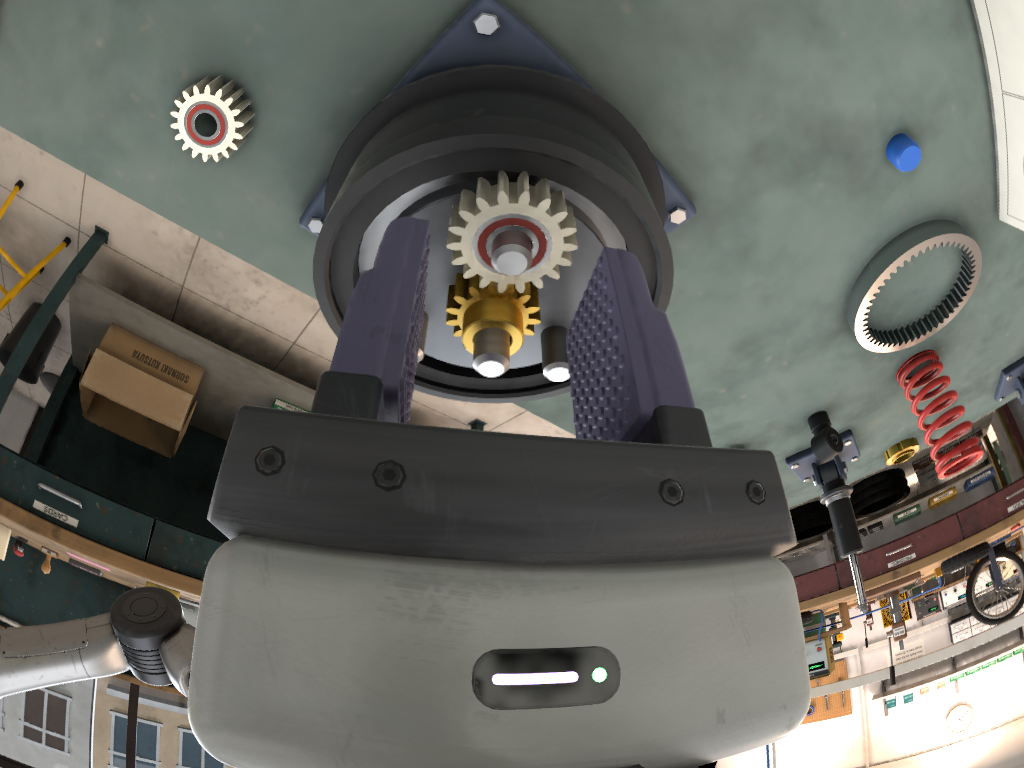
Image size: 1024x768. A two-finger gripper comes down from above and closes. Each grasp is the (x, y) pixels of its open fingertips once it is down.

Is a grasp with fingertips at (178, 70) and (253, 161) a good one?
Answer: Yes

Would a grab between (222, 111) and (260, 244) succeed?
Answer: No

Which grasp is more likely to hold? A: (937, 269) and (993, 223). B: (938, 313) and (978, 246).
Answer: A

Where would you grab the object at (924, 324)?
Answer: [[949, 257], [980, 229]]

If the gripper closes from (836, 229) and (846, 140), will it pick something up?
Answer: No

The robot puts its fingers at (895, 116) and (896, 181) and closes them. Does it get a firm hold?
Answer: Yes

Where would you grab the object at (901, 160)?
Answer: [[879, 176], [920, 121]]

